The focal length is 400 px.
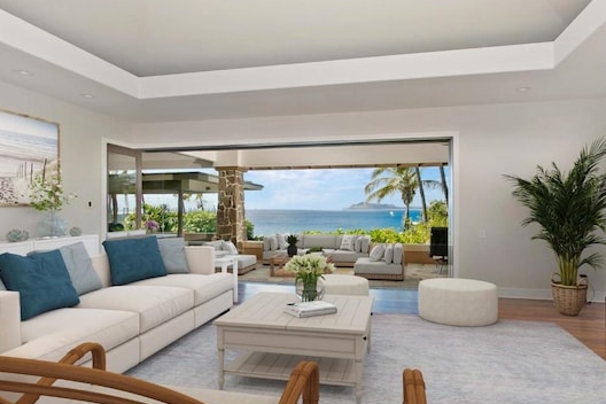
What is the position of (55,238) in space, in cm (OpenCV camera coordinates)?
(-283, 41, 476)

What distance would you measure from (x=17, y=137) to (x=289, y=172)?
55.0 ft

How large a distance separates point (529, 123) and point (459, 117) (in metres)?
0.90

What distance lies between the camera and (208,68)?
498cm

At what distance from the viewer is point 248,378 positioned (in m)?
2.89

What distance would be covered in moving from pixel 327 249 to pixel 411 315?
5639 millimetres

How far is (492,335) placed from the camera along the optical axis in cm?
370

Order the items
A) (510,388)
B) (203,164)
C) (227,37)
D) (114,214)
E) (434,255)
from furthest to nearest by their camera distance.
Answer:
(203,164), (434,255), (114,214), (227,37), (510,388)

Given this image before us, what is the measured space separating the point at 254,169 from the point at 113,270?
21.1ft

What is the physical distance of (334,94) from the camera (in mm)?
4854

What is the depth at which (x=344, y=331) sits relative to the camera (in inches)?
99.0

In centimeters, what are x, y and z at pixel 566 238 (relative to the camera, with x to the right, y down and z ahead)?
(300, 41, 445)

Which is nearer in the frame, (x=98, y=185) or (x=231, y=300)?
(x=231, y=300)

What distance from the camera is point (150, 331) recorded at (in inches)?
126

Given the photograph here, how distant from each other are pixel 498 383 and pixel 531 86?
3.39m

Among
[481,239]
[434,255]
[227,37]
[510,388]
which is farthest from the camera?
[434,255]

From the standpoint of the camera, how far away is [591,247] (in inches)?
199

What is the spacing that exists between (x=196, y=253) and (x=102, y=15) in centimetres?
255

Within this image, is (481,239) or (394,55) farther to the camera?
(481,239)

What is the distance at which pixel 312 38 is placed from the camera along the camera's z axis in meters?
4.11

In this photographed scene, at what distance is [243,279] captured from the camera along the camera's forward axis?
7342 mm

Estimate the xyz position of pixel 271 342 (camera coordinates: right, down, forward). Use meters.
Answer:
(-0.21, 0.93, 2.69)

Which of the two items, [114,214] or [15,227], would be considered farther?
[114,214]
